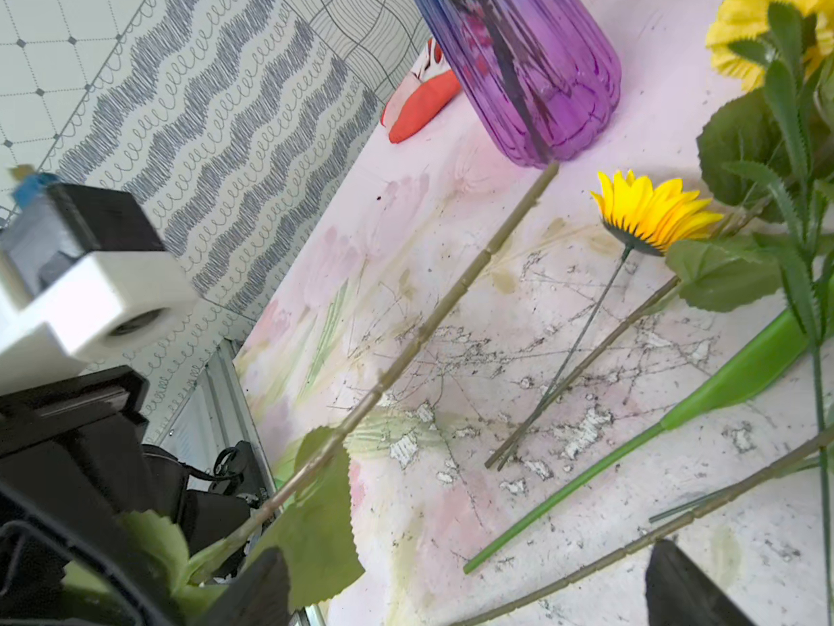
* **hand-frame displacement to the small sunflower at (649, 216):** Right by 10.0 centimetres, then up by 2.1 centimetres, then forward by 18.0 centimetres
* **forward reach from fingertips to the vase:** 25.5 centimetres
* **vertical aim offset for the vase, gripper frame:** Up by 10.8 centimetres
